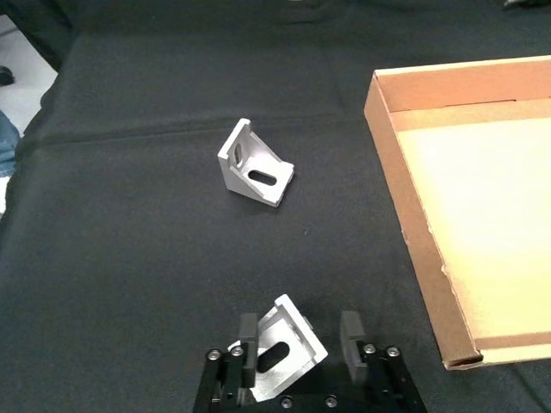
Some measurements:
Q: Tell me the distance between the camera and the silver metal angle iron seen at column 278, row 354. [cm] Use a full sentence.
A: The depth of the silver metal angle iron seen at column 278, row 354 is 19.1 centimeters.
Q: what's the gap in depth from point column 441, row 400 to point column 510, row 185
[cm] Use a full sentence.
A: Seen from the camera, point column 510, row 185 lies further off than point column 441, row 400 by about 6.4 centimeters.
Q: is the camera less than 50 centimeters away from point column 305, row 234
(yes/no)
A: Yes.
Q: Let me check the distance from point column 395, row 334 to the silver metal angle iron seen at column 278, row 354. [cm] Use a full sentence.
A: In the real scene, point column 395, row 334 and the silver metal angle iron seen at column 278, row 354 are separated by 6.9 centimeters, point to point.
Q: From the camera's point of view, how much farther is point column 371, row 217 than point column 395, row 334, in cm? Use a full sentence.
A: Measured from the camera, point column 371, row 217 sits behind point column 395, row 334 by 3.7 centimeters.
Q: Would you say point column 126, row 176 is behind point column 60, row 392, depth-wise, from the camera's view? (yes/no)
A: Yes.
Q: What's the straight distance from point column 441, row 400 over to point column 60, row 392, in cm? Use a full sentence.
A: The distance from point column 441, row 400 to point column 60, row 392 is 20.9 centimeters.
